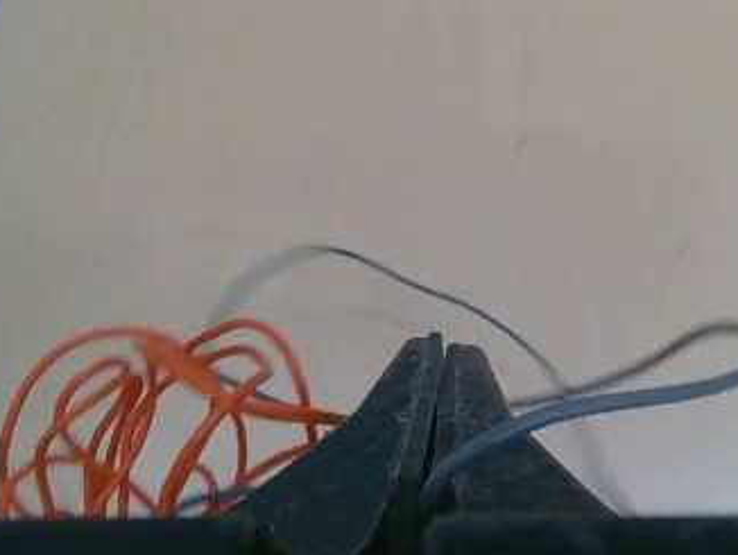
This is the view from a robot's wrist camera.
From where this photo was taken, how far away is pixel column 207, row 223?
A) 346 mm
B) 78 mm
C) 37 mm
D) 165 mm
A)

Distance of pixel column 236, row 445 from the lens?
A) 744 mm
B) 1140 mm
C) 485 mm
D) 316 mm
D)

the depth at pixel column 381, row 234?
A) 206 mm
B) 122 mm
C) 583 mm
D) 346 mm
D)

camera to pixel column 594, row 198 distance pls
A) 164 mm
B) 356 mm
B)

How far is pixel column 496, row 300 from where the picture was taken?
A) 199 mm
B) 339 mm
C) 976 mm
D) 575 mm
B)

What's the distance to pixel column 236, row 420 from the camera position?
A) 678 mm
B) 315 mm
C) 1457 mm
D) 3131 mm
B)

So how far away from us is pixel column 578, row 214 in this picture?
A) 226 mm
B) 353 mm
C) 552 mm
B)

